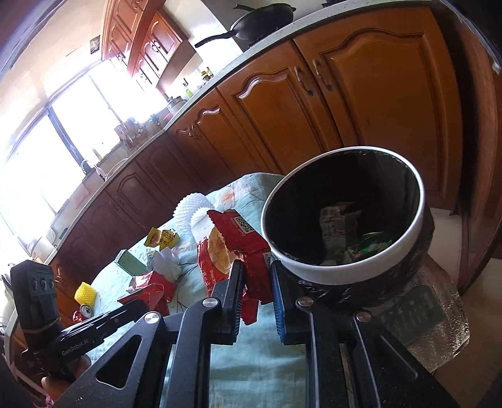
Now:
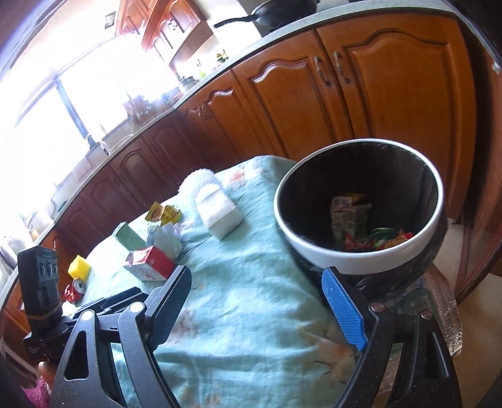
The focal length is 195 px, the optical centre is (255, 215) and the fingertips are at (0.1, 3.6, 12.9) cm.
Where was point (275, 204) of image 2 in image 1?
[262, 223]
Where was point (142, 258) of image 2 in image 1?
[144, 283]
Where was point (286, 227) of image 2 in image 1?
[271, 246]
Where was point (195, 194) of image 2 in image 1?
[189, 217]
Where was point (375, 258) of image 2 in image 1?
[357, 268]
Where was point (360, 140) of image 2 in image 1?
[341, 149]
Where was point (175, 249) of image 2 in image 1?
[173, 273]
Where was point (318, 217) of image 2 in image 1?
[308, 229]
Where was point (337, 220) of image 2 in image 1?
[327, 230]
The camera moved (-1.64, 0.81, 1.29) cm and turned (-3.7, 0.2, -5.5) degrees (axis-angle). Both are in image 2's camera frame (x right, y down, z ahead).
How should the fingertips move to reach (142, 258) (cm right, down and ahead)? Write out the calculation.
In image 1: (144, 283)
Lens distortion: too large to triangulate
Estimated depth: about 24.1 cm
Right of the camera: about -16.2 cm
Down from the camera: about 6.2 cm
From the fingertips = (right, down, depth) - fingertips = (-16.2, 6.2, 24.1) - (0.1, 3.6, 12.9) = (-16.3, 2.6, 11.2) cm
Would the fingertips close on that exact spot? no
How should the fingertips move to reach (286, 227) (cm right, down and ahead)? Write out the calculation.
In image 1: (271, 246)
Lens distortion: small
Corrected for the turn = (271, 246) rotated by (3.7, -0.2, 5.5) degrees = (268, 235)
Disparity in x = 268 - 286 = -18 px
Pixels from centre = 268 - 255 = 13 px
Depth = (focal length * move right - pixels from centre * move ahead) / disparity = (195 * (-1.64) - 13 * 1.29) / (-18) = (-319.8 - 16.77) / (-18) = -336.57 / (-18) = 18.7 cm
Right of the camera = (x - centre x) * depth / focal length = (286 - 255) * 18.7 / 195 = 3.0 cm
Down from the camera = (y - centre y) * depth / focal length = (227 - 215) * 18.7 / 195 = 1.2 cm
From the fingertips = (right, down, depth) - fingertips = (3.0, 1.2, 18.7) - (0.1, 3.6, 12.9) = (2.9, -2.4, 5.8) cm
Would the fingertips close on that exact spot? no
